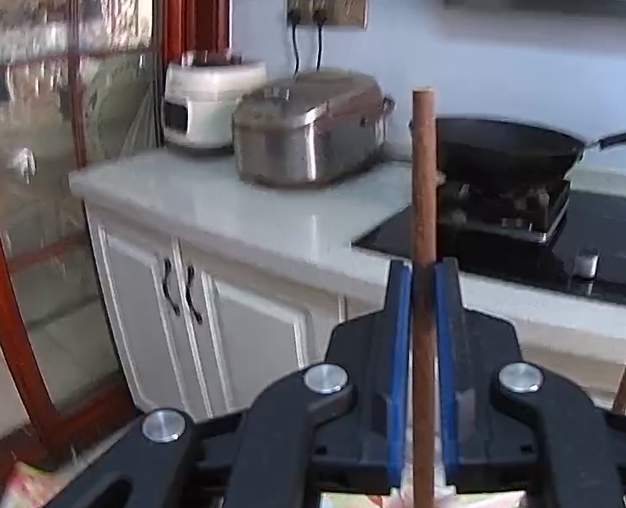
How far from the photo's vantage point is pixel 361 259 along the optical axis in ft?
2.528

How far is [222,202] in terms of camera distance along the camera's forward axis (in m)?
1.015

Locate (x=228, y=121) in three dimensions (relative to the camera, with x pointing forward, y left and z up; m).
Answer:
(1.217, 0.207, 0.307)

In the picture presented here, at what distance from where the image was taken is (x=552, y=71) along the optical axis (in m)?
0.981

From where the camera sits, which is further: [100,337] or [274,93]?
[100,337]

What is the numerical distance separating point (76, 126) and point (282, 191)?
688 millimetres

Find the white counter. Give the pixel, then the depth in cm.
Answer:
(223, 204), 100.4 cm

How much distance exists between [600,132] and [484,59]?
12.12 inches

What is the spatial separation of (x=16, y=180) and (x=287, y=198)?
0.747 m

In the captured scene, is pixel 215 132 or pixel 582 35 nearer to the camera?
pixel 582 35

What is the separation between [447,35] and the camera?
3.574 ft

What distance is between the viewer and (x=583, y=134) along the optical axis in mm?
988

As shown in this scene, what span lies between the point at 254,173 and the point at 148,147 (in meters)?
0.643

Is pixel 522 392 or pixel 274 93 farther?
pixel 274 93

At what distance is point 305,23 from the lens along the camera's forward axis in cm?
130.1

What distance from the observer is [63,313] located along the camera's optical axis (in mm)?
1409

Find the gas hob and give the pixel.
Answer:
(596, 247)

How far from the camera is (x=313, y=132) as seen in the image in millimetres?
994

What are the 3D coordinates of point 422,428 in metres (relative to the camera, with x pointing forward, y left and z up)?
(0.122, -0.025, -0.043)
